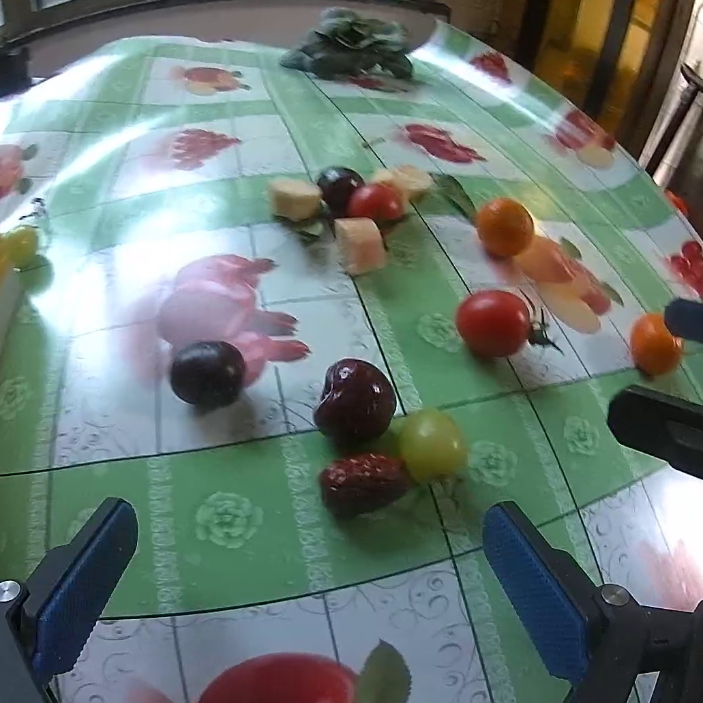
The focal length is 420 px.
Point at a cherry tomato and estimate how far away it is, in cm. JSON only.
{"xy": [490, 320], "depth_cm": 16.4}
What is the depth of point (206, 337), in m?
0.185
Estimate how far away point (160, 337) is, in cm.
18.5
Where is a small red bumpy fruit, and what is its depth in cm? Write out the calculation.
Location: (365, 483)
Opposite edges: (322, 495), (405, 471)
Span in pixels = √((405 - 322)² + (495 - 471)²) = 86 px
Actual span ≈ 3.0 cm
Distance from the camera = focal length × actual span / span in pixels = 420 × 3.0 / 86 = 14.7 cm
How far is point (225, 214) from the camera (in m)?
0.234
